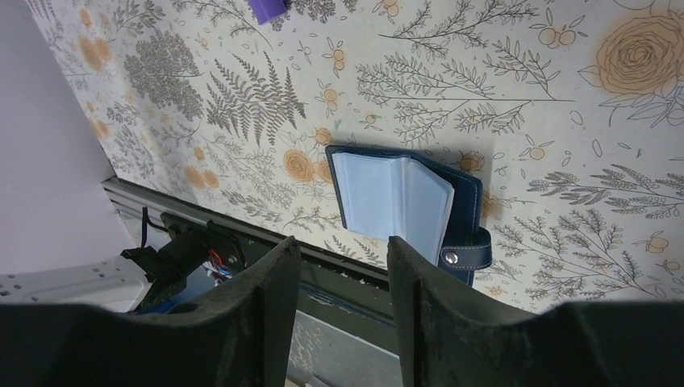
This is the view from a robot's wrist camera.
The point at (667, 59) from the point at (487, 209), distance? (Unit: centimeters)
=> 14.4
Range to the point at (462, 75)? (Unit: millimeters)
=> 244
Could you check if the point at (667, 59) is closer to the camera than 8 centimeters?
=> no
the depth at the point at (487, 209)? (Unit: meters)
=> 0.289
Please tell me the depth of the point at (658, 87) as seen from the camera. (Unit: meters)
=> 0.193
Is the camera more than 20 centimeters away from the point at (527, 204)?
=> yes
